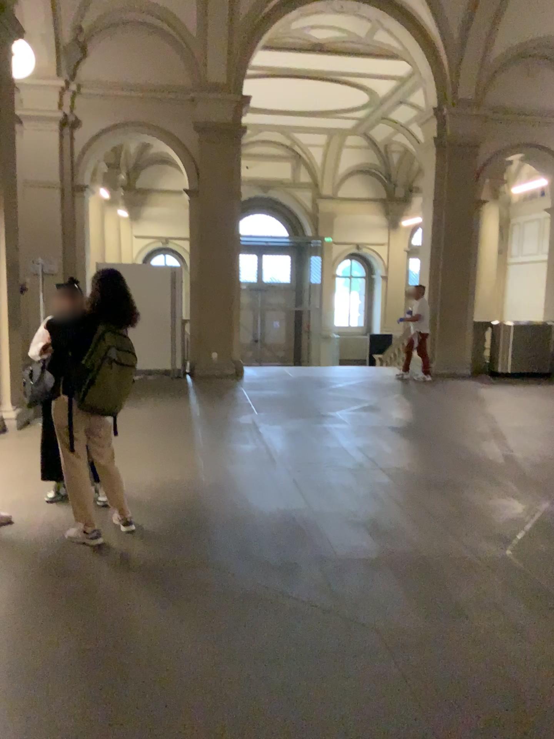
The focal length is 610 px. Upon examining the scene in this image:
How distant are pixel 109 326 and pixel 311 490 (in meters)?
2.09

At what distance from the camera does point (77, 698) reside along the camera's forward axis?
2270mm

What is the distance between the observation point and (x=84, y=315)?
3.39 metres

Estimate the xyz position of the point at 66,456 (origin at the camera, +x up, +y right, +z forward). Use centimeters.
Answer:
(-51, -122, 354)

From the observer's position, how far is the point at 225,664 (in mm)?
2490

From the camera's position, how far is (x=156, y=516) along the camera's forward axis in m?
4.08

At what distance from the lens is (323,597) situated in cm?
306

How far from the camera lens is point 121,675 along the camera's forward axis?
2.41 meters

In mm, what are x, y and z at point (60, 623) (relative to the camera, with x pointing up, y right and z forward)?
(-1158, -984, 2773)

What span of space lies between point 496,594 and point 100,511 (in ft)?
8.11

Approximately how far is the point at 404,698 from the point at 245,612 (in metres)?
0.87

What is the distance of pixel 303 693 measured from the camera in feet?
7.63

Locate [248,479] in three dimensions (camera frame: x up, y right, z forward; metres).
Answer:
(-0.90, -0.24, 4.92)

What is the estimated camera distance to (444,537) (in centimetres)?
385

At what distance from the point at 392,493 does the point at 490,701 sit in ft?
7.82

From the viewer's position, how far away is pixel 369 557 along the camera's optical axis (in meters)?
3.54
